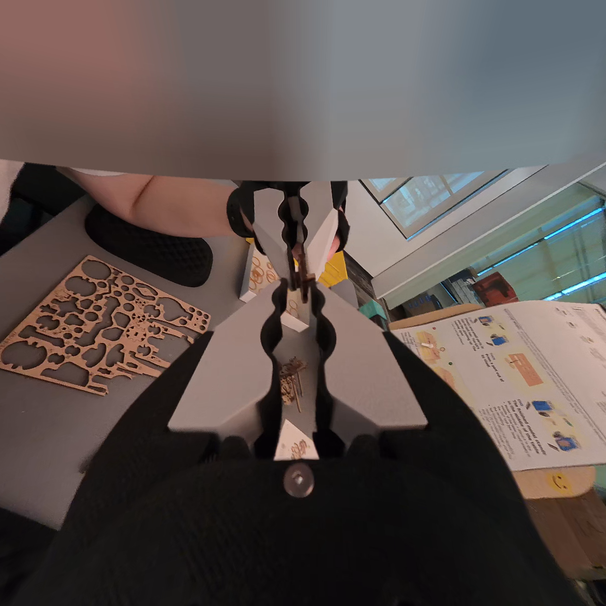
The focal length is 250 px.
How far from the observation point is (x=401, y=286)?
367.7 cm

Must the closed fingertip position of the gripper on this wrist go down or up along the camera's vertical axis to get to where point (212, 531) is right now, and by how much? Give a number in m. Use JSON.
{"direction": "down", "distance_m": 0.052}

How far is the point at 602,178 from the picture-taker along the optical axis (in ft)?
8.224

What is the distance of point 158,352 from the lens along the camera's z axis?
0.342m

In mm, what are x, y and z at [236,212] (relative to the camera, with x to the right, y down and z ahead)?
(-78, -107, 302)

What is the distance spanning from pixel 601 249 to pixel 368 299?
362.7cm

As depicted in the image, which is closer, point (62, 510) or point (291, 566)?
point (291, 566)

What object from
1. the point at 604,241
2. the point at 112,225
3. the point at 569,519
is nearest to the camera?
the point at 112,225

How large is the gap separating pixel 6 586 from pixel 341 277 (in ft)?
2.186

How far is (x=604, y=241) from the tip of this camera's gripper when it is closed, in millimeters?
5648

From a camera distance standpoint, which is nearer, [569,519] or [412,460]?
[412,460]

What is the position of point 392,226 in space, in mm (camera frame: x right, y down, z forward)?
(1187, -1007, 3360)

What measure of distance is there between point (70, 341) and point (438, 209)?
3810 millimetres

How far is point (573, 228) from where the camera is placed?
3522 millimetres

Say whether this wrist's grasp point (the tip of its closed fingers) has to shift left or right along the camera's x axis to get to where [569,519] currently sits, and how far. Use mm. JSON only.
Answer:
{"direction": "right", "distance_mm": 1812}

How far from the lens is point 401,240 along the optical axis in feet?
11.509

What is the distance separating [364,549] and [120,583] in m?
0.038

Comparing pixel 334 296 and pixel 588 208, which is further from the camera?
pixel 588 208

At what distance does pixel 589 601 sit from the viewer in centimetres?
351.6

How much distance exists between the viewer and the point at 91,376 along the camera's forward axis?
274 mm

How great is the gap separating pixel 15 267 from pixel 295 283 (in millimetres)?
333

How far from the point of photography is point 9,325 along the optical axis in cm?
25.2

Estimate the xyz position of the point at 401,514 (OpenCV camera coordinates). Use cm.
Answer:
(1.8, 3.8, 4.5)

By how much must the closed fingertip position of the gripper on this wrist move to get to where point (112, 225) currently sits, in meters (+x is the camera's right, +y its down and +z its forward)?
(-0.273, -0.099, 0.214)

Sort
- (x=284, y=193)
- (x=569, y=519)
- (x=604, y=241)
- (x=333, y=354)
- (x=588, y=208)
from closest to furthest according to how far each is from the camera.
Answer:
(x=333, y=354) → (x=284, y=193) → (x=569, y=519) → (x=588, y=208) → (x=604, y=241)

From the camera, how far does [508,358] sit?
0.459 m

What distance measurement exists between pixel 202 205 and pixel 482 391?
545mm
